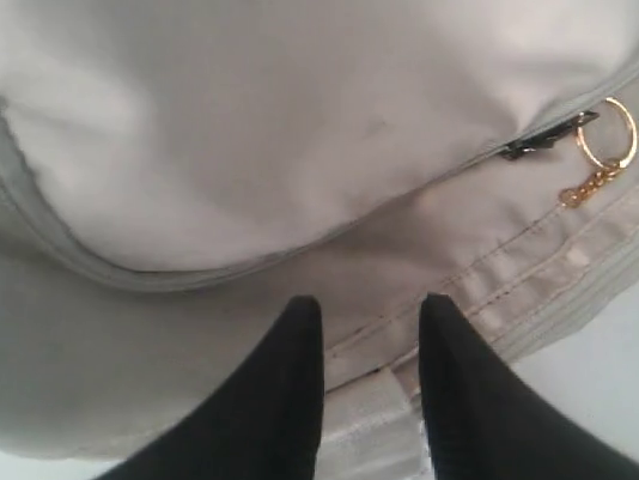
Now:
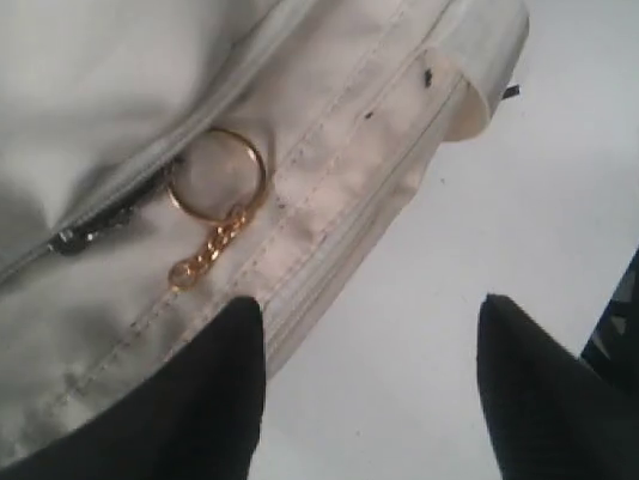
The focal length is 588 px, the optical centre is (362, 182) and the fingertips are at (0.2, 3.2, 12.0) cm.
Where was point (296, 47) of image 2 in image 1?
out of view
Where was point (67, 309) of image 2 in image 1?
[501, 196]
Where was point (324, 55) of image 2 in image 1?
out of view
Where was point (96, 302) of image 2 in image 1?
[515, 199]
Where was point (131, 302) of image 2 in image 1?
[535, 206]
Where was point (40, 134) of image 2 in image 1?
[524, 69]
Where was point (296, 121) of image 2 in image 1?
out of view
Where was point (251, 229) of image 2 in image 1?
[621, 179]
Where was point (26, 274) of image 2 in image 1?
[484, 164]
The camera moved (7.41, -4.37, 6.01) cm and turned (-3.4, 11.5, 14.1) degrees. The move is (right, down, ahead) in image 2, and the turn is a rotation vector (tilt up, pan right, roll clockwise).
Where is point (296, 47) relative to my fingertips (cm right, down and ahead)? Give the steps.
Same point in image 1: out of view, so can't triangulate
Estimated depth: about 18.6 cm
Right of the camera = (x - centre x) * depth / focal length = (296 - 362) * 18.6 / 588 = -2.1 cm
Down from the camera = (y - centre y) * depth / focal length = (47 - 182) * 18.6 / 588 = -4.3 cm
Offset = (right, down, depth) - fingertips = (-2.1, -4.3, 18.6) - (0.2, 3.2, 12.0) = (-2.3, -7.5, 6.6) cm
Would closing now pinch that exact spot? no
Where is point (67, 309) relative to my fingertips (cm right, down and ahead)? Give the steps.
Same point in image 1: (501, 196)
Lens distortion: small
With the camera's turn undone = (501, 196) rotated by (3.4, -11.5, -14.1) degrees = (377, 142)
Shift in x = 377 - 67 = 310 px
Pixels from centre = 377 - 362 = 15 px
Depth = (focal length * move right - pixels from centre * move ahead) / shift = (588 * 7.41 - 15 * 6.01) / 310 = (4357.08 - 90.15) / 310 = 4266.93 / 310 = 13.8 cm
Right of the camera = (x - centre x) * depth / focal length = (67 - 362) * 13.8 / 588 = -6.9 cm
Down from the camera = (y - centre y) * depth / focal length = (309 - 182) * 13.8 / 588 = 3.0 cm
Offset = (right, down, depth) - fingertips = (-6.9, 3.0, 13.8) - (0.2, 3.2, 12.0) = (-7.1, -0.2, 1.8) cm
Would closing now pinch that exact spot? no
